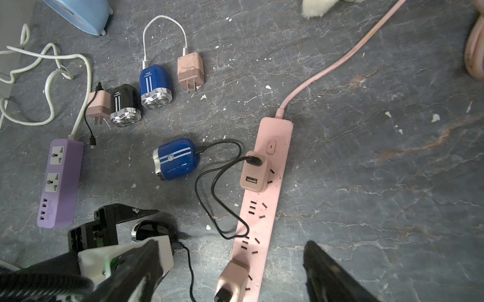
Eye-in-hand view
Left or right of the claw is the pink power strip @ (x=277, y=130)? right
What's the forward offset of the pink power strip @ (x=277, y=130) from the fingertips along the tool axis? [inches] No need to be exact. 6 in
